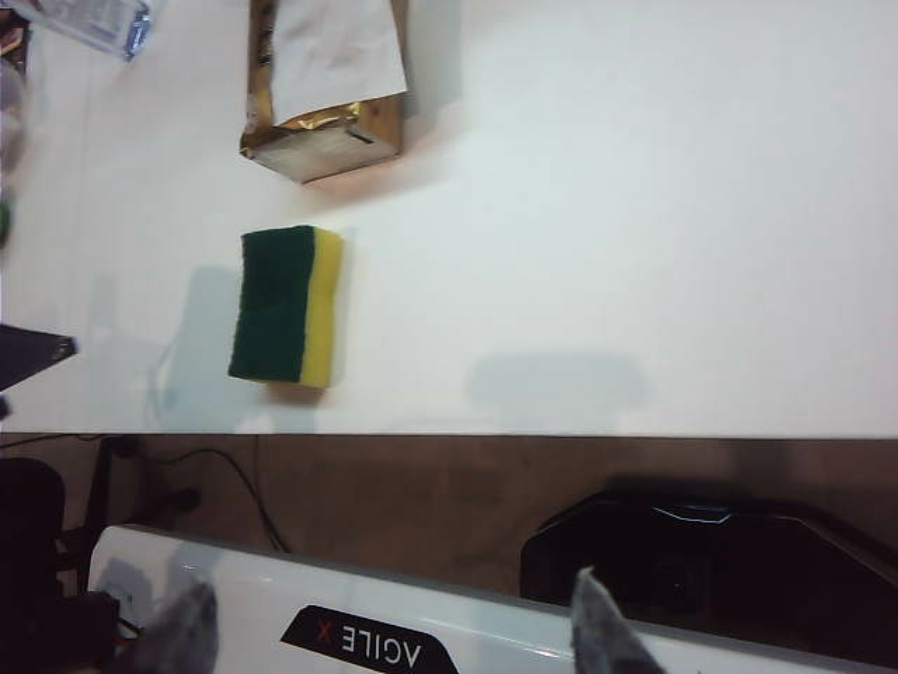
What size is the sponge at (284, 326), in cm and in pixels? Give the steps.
Actual size ≈ 10.0 cm
Edges: (279, 380), (294, 228)
Apparent size = √((294 - 279)² + (380 - 228)²) = 153 px
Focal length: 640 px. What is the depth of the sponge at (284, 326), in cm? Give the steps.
Depth = focal length × actual size / apparent size = 640 × 10.0 / 153 = 41.8 cm
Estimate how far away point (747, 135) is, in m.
0.284
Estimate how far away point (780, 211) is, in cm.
27.2
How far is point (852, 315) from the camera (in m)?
0.253
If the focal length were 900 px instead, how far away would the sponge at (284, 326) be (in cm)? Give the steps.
Depth = focal length × actual size / apparent size = 900 × 10.0 / 153 = 58.8 cm
